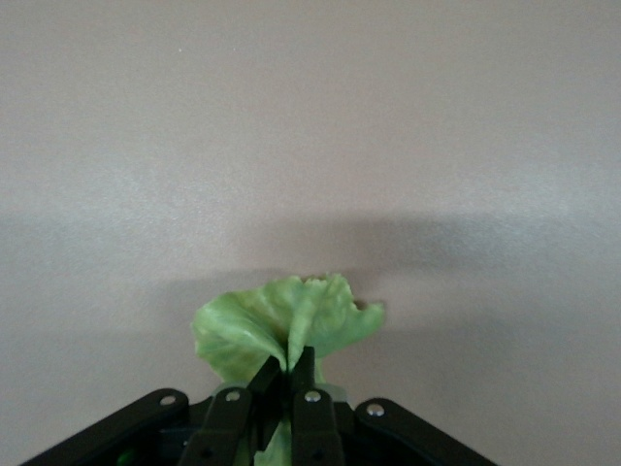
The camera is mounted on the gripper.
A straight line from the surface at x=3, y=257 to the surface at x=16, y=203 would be 2.9 centimetres long.
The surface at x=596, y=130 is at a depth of 20.7 centimetres.
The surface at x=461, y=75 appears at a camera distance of 20.4 centimetres.
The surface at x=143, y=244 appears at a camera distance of 19.7 centimetres.
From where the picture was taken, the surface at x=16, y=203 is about 19.4 centimetres away.
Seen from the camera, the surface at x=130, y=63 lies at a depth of 19.7 centimetres.
